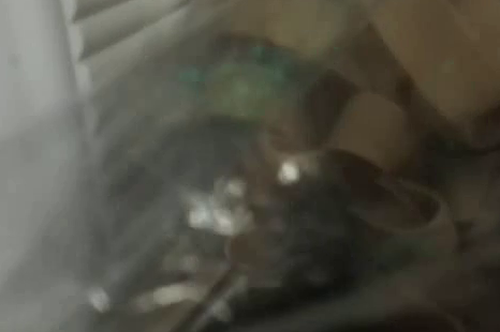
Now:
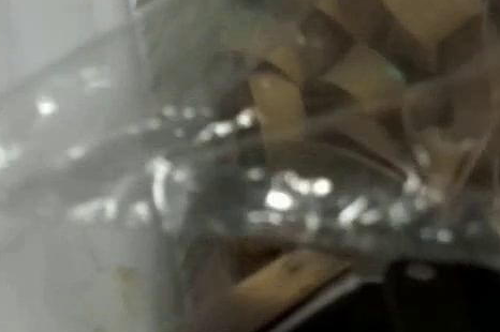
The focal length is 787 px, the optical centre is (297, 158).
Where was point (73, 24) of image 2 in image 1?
out of view
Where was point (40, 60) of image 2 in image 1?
out of view
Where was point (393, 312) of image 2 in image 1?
out of view
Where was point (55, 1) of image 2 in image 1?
out of view
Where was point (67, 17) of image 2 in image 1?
out of view
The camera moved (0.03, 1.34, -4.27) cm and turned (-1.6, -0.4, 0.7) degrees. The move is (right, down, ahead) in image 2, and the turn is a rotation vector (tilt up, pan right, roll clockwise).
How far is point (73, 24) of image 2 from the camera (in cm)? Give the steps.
Same point in image 1: out of view, so can't triangulate
Estimated depth ≈ 16.7 cm
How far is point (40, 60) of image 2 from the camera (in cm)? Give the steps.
Same point in image 1: out of view, so can't triangulate
Estimated depth ≈ 17.0 cm
